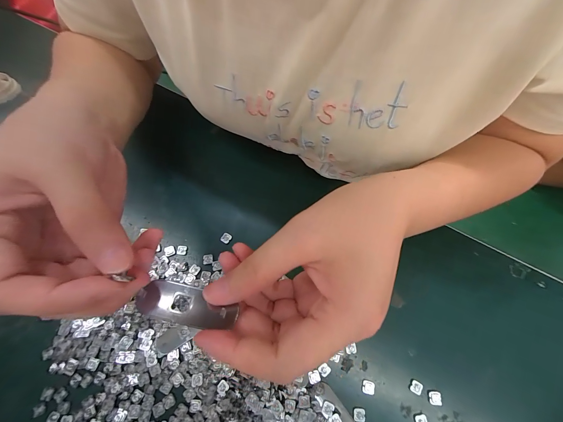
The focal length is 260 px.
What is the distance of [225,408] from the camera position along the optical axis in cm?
23.0

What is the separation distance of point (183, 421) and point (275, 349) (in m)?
0.199

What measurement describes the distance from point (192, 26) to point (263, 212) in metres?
0.189

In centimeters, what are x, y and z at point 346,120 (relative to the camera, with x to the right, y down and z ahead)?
(5.0, -6.9, 19.9)

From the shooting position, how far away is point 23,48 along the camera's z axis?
686 millimetres

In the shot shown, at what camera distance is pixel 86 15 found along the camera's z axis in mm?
243

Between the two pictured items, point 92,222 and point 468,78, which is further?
point 468,78

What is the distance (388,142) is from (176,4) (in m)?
0.182

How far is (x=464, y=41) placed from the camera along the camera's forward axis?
0.148 m

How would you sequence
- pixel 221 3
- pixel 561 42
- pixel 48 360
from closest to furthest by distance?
pixel 561 42, pixel 221 3, pixel 48 360

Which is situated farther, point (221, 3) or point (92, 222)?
point (221, 3)

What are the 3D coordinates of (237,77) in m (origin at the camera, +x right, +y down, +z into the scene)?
(-0.034, -0.105, 0.210)

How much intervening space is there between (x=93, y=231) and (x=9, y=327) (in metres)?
0.262

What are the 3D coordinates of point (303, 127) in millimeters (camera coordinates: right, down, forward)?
(19, -72, 228)

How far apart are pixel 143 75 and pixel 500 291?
44.2 cm

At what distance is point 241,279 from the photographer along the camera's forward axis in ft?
0.418

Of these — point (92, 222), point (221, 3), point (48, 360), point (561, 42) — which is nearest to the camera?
point (92, 222)

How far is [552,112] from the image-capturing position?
18.8cm

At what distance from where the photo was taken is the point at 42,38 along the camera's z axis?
0.768 meters

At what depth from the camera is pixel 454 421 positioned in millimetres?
226

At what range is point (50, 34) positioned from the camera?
80.8cm

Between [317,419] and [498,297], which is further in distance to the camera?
[498,297]

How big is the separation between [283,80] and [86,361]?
1.019 ft
